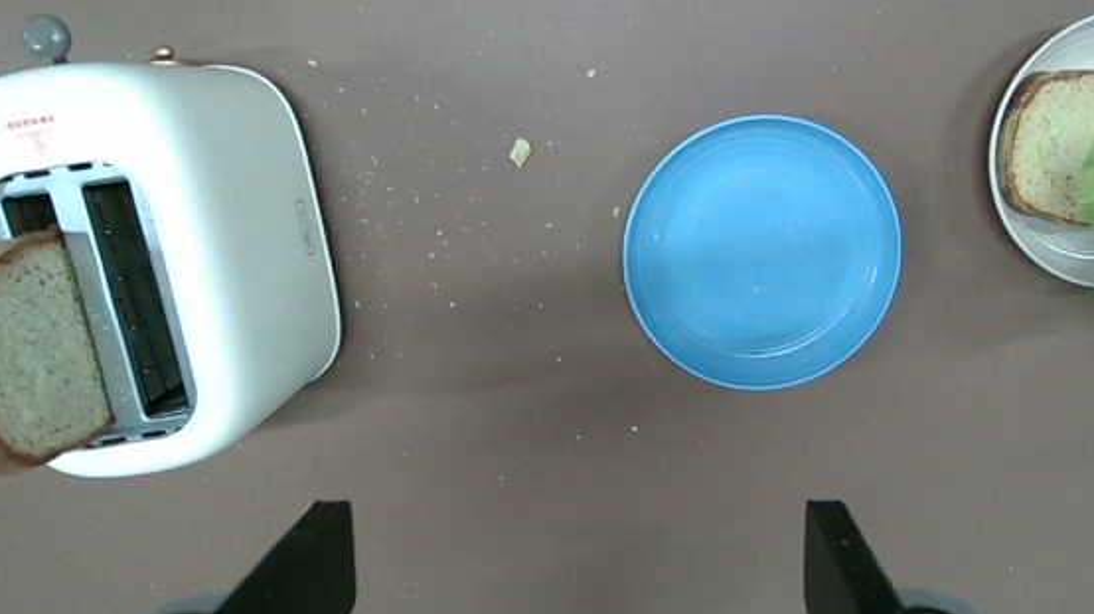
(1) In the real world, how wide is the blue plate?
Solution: ~198 mm
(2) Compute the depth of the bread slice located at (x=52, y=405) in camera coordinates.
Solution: ~373 mm
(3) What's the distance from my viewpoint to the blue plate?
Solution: ~561 mm
